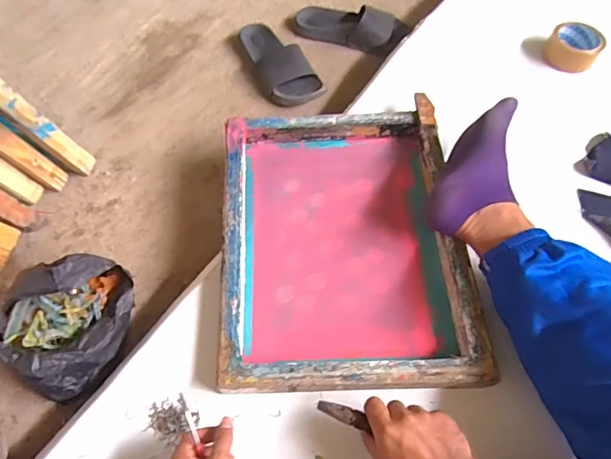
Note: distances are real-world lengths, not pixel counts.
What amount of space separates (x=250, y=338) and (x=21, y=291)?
0.305 metres

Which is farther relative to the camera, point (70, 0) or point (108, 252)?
point (70, 0)

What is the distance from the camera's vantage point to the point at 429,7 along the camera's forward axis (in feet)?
3.601

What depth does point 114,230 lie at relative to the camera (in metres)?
0.811

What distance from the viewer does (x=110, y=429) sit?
23.17 inches

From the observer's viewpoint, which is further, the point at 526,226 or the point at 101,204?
the point at 101,204

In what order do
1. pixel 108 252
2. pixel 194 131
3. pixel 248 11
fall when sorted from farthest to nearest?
pixel 248 11, pixel 194 131, pixel 108 252

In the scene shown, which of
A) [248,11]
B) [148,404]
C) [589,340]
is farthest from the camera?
[248,11]

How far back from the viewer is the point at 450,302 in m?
0.677

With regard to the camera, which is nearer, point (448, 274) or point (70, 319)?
point (70, 319)

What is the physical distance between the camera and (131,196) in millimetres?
840

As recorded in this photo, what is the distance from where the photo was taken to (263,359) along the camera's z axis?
0.632 meters

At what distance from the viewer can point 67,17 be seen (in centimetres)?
110.8

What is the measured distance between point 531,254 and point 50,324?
2.073ft

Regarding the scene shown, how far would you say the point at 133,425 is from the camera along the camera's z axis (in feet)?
1.931

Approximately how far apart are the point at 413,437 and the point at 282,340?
216 millimetres

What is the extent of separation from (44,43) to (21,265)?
0.588 meters

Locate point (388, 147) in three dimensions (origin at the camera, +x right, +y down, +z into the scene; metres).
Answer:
(0.140, -0.138, 0.796)

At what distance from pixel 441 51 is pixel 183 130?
1.776 ft

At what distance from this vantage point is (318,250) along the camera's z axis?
2.361 feet

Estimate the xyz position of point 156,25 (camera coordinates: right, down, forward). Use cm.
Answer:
(-35.2, -48.2, 108.1)

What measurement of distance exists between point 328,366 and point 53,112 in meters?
0.769

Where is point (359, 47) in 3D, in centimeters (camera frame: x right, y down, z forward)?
(11.7, -39.7, 103.0)
